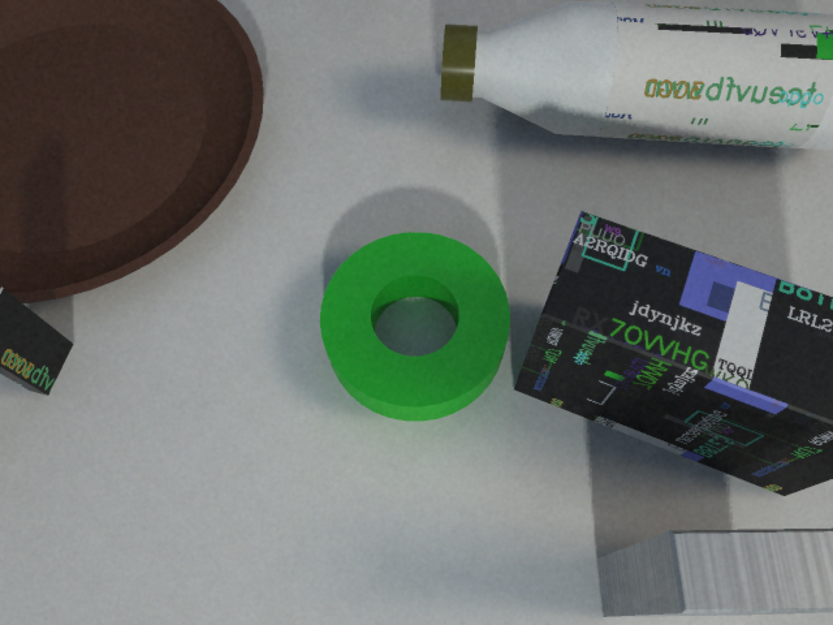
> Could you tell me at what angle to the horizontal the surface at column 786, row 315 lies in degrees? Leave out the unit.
0
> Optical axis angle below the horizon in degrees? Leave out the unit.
66
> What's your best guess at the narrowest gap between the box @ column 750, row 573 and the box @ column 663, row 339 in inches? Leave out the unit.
1.1
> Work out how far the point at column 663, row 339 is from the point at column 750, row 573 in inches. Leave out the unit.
2.5
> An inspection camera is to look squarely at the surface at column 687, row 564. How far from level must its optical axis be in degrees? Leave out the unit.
90
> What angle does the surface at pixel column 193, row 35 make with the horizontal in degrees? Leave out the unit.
23
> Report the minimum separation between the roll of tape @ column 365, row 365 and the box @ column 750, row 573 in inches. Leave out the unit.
2.7
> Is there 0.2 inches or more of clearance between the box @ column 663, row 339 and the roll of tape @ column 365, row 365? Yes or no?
yes
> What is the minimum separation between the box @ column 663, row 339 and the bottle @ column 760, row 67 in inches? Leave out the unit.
2.7
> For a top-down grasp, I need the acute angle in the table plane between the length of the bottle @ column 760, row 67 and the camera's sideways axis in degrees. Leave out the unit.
5
